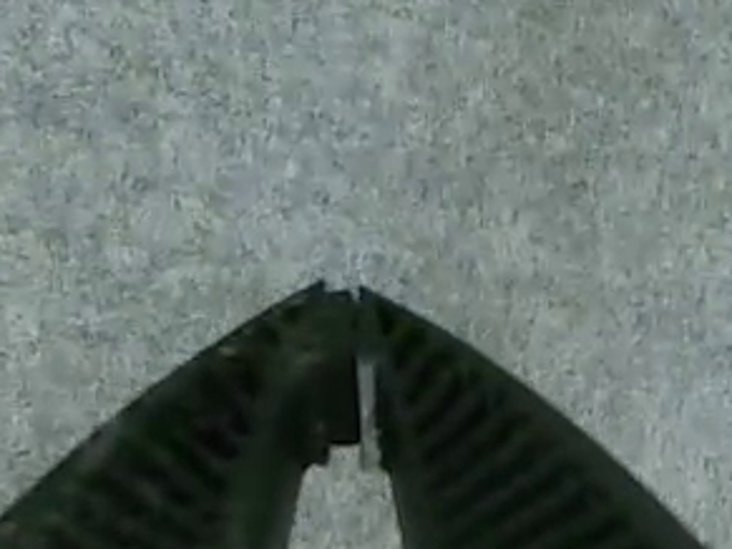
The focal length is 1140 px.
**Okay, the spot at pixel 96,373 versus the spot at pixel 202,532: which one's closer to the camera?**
spot at pixel 202,532

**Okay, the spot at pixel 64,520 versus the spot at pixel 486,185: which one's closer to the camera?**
spot at pixel 64,520

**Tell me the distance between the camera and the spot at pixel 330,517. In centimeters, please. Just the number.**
30.5

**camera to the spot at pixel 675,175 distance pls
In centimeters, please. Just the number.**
34.4

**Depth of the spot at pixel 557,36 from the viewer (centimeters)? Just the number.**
32.7

